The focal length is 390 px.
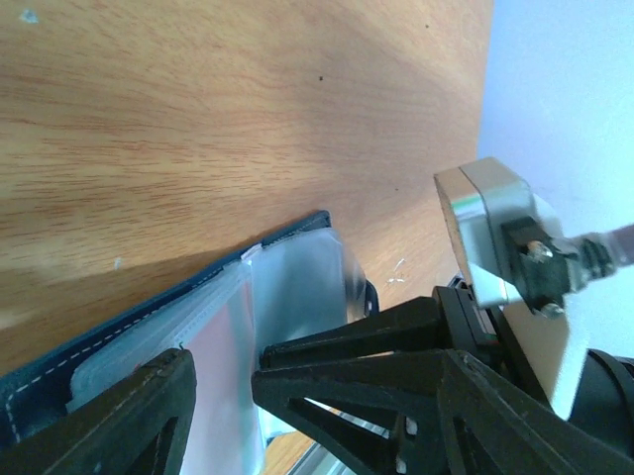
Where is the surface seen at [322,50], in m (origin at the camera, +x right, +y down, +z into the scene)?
(0.004, -0.089, 0.186)

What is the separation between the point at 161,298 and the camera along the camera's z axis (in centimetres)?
12.2

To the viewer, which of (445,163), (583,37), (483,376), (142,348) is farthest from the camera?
(583,37)

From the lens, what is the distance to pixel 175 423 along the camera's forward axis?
0.300ft

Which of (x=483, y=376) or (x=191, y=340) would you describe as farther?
(x=191, y=340)

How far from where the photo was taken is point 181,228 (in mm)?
127

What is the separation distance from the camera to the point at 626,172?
1.871 ft

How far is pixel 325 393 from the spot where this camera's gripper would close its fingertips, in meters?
0.054

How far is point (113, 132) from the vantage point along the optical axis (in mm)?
102

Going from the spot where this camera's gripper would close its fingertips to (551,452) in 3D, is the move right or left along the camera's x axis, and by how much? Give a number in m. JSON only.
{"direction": "right", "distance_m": 0.033}

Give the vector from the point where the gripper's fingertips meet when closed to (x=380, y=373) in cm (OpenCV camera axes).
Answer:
(2.3, 1.5, 4.1)

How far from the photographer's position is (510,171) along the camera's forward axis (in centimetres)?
12.1

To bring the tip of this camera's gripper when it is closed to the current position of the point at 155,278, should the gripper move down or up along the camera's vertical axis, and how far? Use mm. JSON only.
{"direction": "up", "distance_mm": 20}

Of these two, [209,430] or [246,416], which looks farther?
[246,416]

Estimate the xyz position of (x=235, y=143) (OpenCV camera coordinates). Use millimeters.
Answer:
(-29, -33, 143)

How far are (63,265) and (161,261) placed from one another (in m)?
0.030

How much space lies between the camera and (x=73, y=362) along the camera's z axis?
99mm

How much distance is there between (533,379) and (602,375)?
0.111 feet

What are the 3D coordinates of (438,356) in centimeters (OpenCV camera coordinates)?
(4.4, 4.3, 13.6)

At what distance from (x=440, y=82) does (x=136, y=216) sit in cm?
35.2

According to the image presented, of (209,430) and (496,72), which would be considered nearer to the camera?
(209,430)

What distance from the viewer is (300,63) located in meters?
0.172

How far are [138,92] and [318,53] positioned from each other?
0.103 m

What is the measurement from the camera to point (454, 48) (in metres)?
0.409

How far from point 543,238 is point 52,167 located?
12.3cm

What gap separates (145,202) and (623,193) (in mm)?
693

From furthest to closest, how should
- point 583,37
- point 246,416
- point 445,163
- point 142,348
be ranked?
point 583,37
point 445,163
point 246,416
point 142,348
